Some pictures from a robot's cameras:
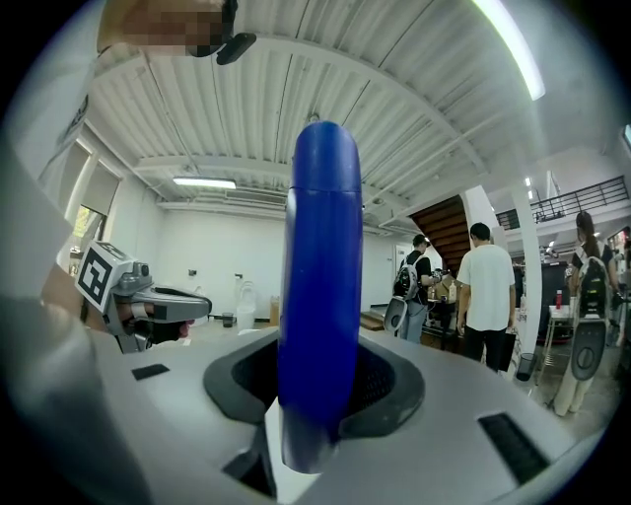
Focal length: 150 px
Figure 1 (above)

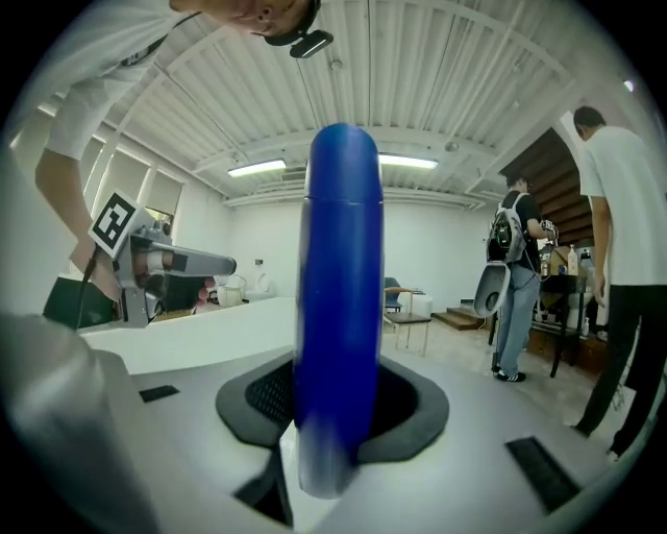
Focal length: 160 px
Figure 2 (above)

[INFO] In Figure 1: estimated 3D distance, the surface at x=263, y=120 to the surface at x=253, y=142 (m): 0.40
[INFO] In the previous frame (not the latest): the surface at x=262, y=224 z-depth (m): 3.50
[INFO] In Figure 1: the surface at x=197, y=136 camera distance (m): 1.39
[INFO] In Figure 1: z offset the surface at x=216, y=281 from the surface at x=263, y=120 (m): 1.68
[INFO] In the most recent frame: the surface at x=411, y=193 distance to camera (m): 2.78
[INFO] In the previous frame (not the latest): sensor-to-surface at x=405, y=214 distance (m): 3.08
